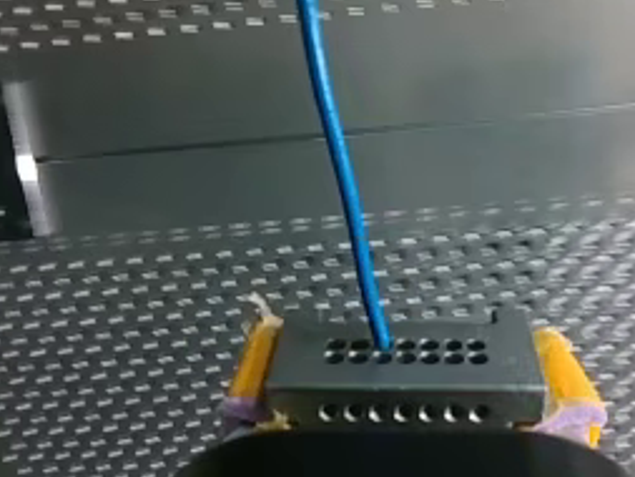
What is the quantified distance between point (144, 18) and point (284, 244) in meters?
0.16

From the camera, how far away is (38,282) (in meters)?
0.53

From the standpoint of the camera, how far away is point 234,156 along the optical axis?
0.47 meters

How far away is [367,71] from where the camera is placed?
0.44 meters

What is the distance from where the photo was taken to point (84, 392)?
1.783 feet

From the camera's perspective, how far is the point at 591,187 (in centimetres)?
43.8

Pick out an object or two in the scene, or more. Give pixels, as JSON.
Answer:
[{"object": "dark connector", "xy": [402, 375]}]

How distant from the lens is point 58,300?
525 mm

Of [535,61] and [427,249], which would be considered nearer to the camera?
[535,61]

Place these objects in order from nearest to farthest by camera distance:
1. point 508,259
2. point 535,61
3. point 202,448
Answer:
point 535,61, point 508,259, point 202,448

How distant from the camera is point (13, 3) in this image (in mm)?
471

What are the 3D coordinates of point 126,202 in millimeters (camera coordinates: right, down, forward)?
(-120, -23, 496)

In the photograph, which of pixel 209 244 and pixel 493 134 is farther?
pixel 209 244

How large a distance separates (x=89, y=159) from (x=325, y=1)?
0.588 ft

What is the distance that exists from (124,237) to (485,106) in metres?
0.24

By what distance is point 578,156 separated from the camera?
43.4cm

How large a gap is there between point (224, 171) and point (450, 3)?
0.17 metres

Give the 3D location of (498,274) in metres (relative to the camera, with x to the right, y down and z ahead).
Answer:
(0.113, 0.023, 0.466)
